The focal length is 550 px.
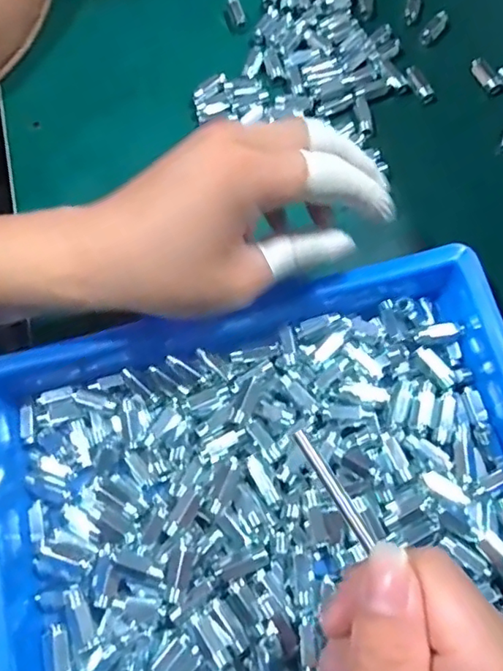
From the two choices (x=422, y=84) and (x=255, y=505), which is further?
(x=422, y=84)

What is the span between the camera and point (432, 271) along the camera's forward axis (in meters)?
0.308

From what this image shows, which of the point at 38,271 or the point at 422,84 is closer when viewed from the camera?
the point at 38,271

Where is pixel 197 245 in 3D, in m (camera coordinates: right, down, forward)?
(-0.023, -0.038, 0.229)

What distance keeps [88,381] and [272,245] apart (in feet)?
0.471

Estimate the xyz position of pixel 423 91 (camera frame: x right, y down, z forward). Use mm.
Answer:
(125, -177, 386)

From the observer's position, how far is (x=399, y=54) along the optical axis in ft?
1.317

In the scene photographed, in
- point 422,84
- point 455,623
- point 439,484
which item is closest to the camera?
point 455,623

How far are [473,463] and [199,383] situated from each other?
156 mm

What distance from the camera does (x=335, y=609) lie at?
18.7 centimetres

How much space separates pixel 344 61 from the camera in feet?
1.299

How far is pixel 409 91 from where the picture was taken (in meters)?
0.391

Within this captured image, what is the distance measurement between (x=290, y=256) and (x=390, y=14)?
0.276m

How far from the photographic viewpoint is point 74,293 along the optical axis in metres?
0.244

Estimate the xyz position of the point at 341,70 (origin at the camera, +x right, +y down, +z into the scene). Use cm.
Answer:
(6.6, -19.4, 39.2)

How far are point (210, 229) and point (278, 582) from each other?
0.182 metres

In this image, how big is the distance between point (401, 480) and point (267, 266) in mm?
137

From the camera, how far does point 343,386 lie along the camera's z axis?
0.308m

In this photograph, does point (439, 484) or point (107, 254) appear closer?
point (107, 254)

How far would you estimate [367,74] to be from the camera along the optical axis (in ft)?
1.288

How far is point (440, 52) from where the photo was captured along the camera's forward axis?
400 mm

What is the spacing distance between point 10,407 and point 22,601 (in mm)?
101

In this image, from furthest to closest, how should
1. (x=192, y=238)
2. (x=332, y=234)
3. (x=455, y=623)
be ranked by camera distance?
(x=332, y=234)
(x=192, y=238)
(x=455, y=623)
